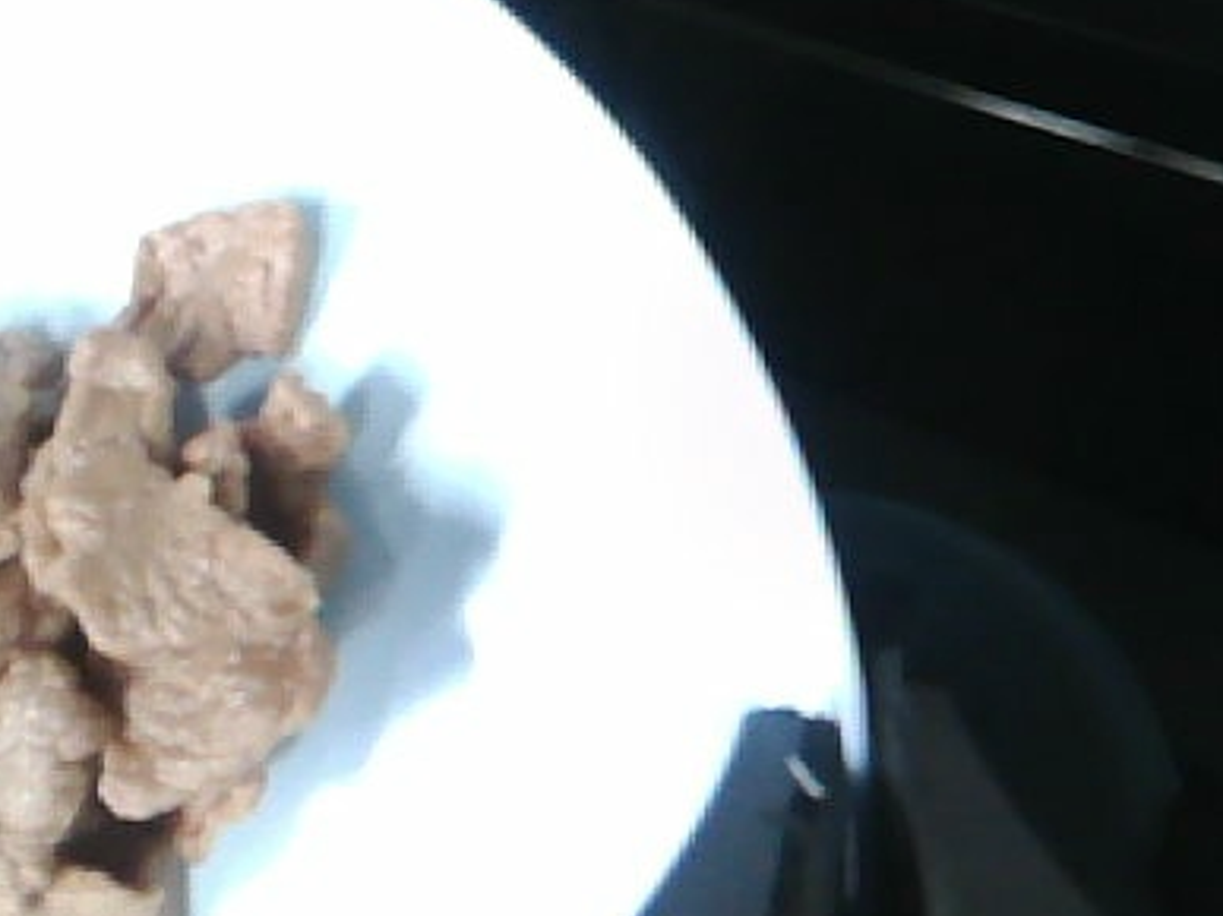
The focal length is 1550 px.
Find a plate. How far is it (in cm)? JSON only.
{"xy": [93, 39], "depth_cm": 14.3}
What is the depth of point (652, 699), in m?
0.129
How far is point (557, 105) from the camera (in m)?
0.121
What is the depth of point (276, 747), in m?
0.144
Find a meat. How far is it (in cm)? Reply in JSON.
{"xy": [219, 282], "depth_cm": 14.3}
